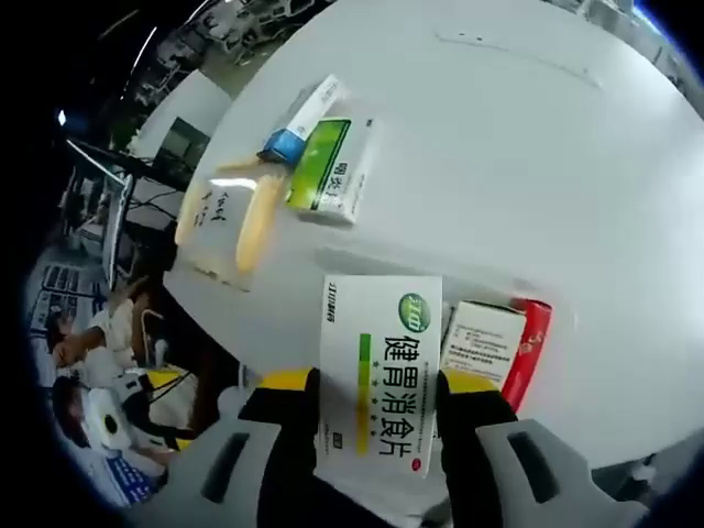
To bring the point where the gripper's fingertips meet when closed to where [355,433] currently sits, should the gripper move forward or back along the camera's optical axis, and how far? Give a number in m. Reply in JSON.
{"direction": "back", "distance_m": 0.031}

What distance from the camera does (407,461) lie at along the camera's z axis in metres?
0.090

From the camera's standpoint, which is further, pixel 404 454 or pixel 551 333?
pixel 551 333

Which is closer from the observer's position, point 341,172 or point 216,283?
point 341,172

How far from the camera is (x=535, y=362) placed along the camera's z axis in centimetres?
13.3

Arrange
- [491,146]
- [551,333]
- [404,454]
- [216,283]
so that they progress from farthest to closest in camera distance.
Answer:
[216,283] > [491,146] > [551,333] > [404,454]

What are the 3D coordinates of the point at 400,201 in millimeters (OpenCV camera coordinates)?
(25, -64, 220)

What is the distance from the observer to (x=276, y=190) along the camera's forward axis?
0.846 feet

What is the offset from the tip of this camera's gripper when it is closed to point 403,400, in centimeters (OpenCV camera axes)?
(0.2, 0.8, -3.0)

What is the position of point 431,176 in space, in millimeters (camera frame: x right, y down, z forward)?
(56, -91, 215)

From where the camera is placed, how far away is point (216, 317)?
0.278 m

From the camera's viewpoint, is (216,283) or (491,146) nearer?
(491,146)

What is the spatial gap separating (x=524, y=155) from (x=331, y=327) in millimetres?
245

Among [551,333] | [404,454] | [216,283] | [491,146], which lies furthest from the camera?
[216,283]

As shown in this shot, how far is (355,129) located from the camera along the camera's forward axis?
8.65 inches

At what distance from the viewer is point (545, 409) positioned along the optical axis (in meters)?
0.151

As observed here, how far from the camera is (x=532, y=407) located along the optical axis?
0.511 feet

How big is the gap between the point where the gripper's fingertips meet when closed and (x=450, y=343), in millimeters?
40

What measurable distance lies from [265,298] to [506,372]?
0.252m

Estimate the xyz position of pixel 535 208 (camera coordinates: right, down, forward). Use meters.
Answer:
(0.153, -0.057, 0.182)

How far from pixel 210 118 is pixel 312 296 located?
189.0cm

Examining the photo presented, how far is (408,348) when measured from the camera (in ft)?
0.341

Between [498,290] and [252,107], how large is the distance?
519 mm

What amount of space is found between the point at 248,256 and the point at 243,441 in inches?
9.18

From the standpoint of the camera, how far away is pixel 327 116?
0.267 m

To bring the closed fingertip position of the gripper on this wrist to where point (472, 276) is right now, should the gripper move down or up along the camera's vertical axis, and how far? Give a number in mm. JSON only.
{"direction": "up", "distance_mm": 48}

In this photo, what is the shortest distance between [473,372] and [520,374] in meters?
0.041
